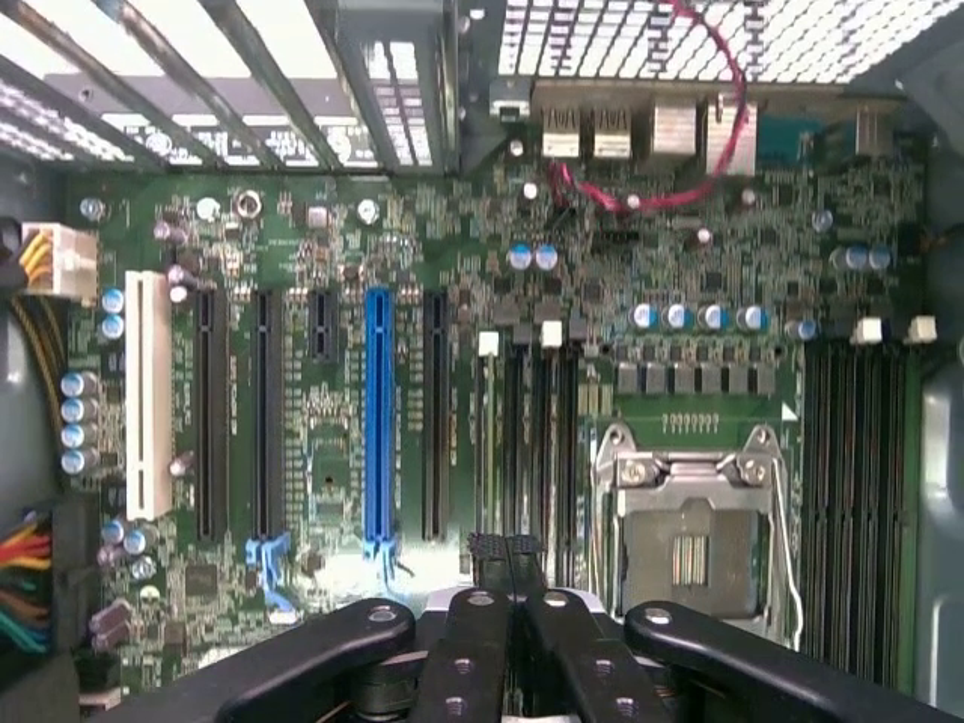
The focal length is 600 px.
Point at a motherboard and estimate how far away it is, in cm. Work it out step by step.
Position in the image: (383, 369)
Edges: (94, 433), (814, 381)
Span in the image = sqrt((814 - 94)**2 + (433 - 381)**2) = 722 px
Physical span ~ 27.3 cm
Depth = focal length * physical span / span in the image = 600 * 27.3 / 722 = 22.7 cm
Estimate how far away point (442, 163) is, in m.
0.208
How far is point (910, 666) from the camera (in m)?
0.230
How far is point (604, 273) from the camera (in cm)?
22.4
